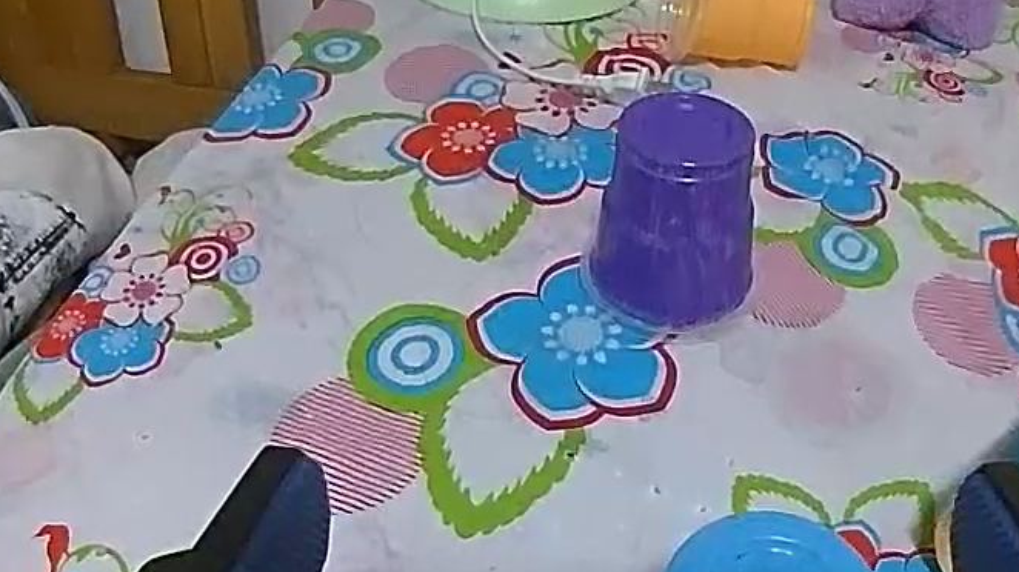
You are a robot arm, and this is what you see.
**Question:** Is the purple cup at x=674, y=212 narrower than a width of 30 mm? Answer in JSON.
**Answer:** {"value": false}

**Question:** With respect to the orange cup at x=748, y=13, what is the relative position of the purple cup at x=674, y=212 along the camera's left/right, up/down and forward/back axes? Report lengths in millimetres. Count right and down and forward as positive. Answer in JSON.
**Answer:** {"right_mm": -52, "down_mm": 114, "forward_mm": -182}

